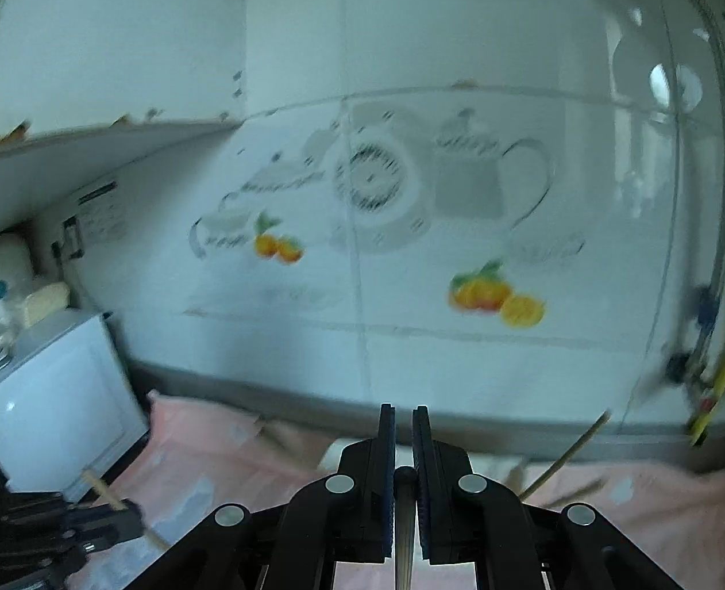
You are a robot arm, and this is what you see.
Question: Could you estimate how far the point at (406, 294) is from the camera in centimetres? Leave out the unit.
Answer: 36.8

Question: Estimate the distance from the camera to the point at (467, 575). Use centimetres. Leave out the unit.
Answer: 28.9

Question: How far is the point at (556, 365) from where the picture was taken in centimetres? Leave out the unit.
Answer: 33.7

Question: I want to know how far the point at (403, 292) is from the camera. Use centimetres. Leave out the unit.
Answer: 36.9

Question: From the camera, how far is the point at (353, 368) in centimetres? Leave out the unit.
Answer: 42.8

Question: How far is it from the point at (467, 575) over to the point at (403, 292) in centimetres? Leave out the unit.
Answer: 32.9

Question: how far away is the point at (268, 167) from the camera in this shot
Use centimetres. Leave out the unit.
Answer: 36.8

